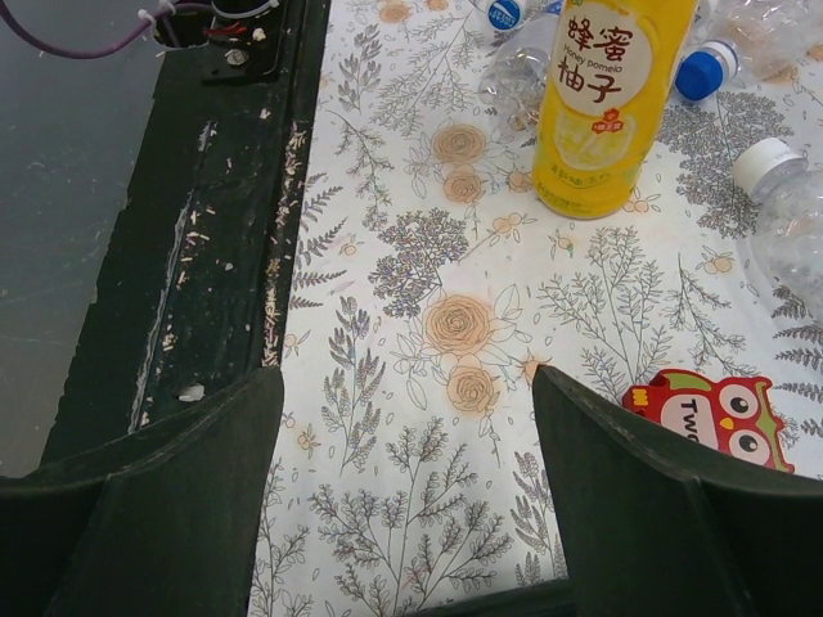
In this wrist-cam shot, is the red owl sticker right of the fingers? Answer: Yes
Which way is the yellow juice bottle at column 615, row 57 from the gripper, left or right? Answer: Right
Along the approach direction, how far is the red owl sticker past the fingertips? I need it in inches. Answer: 1.5 inches
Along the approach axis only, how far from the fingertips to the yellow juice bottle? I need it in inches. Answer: 6.1 inches
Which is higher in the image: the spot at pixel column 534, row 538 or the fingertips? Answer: The fingertips
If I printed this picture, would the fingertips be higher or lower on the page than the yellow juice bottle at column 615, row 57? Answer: Lower
